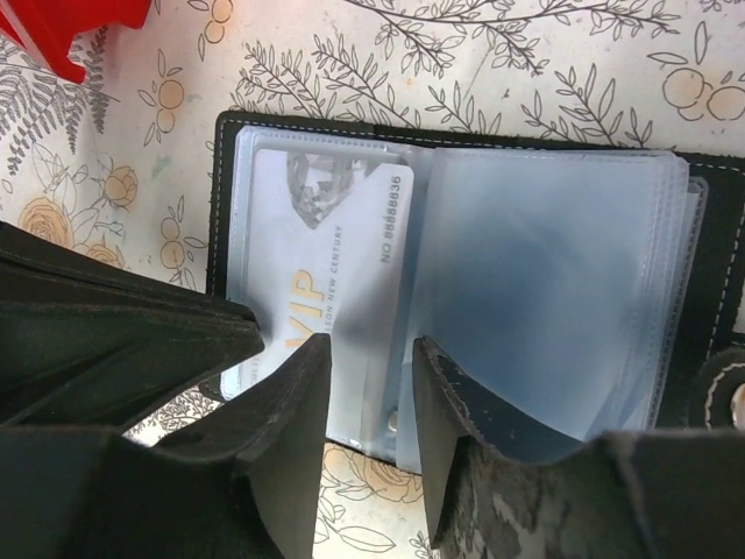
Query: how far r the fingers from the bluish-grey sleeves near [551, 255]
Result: 5.7 cm
